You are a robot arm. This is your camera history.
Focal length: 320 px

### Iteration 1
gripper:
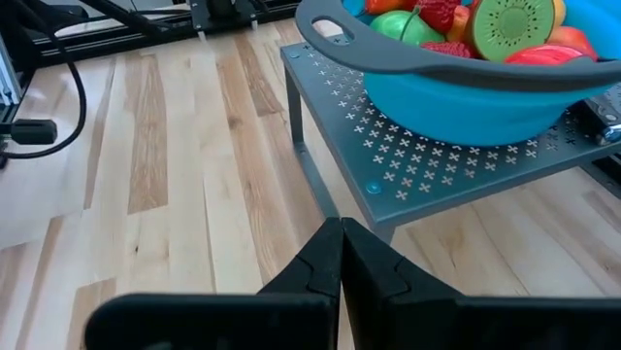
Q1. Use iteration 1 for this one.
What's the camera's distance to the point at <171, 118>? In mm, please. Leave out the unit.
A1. 468


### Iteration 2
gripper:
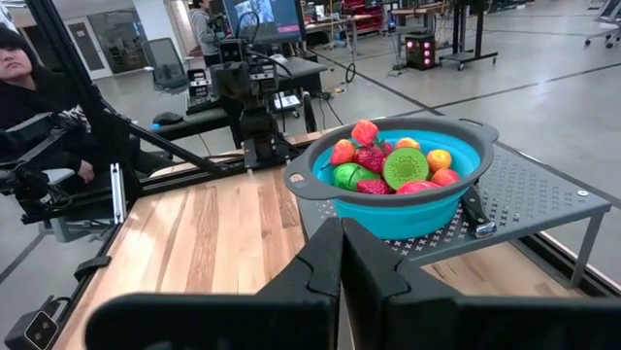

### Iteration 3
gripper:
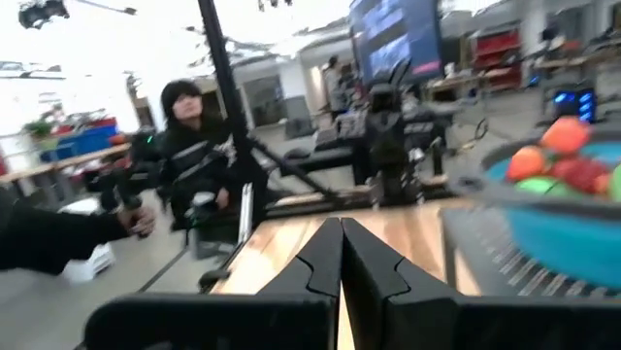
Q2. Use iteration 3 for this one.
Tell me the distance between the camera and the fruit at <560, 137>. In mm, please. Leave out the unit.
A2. 267

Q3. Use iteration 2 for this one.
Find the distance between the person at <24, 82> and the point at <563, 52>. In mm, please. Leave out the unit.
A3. 6116

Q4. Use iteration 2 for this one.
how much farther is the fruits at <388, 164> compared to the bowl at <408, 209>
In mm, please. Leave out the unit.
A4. 60

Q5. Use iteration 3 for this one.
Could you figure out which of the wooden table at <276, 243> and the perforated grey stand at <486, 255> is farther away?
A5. wooden table

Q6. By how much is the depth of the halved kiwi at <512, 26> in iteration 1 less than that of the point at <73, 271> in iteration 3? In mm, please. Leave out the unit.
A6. 2392

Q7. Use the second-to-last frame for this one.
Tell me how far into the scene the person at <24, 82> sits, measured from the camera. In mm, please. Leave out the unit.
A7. 1340

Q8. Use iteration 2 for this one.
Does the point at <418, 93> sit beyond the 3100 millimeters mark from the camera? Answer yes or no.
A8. Yes

